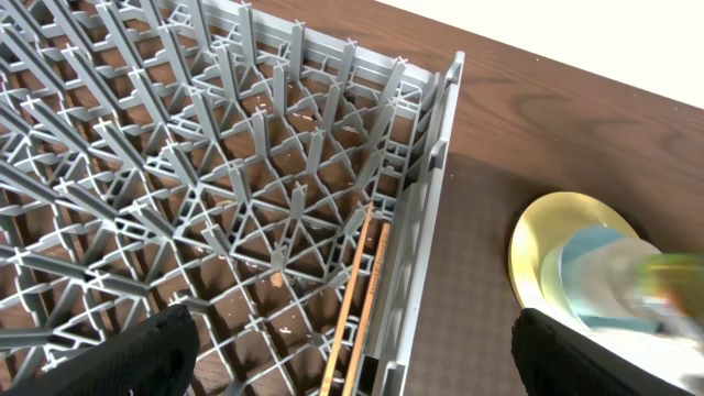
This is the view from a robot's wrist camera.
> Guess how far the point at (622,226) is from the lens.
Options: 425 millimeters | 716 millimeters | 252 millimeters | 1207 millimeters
425 millimeters
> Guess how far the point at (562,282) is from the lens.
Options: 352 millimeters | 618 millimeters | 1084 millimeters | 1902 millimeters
352 millimeters
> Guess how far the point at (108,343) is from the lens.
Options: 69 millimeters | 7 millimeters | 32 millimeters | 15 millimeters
69 millimeters
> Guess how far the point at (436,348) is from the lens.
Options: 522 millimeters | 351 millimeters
351 millimeters
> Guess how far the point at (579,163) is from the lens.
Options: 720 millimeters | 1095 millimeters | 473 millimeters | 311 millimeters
473 millimeters
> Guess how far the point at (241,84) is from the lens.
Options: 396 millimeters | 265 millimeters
396 millimeters
